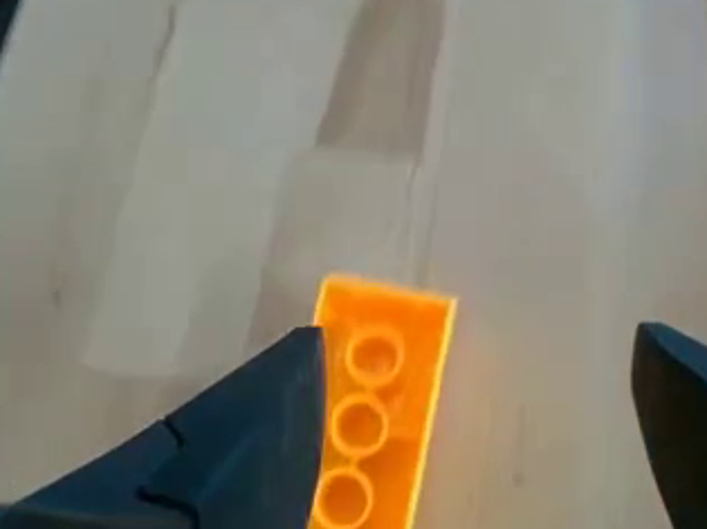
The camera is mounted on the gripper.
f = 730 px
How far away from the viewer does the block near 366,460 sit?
16.2 centimetres
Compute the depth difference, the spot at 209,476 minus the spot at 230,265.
-13.6 centimetres
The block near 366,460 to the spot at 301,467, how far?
7.4 centimetres
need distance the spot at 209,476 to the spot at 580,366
13.8 centimetres
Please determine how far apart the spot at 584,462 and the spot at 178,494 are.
13.9 centimetres
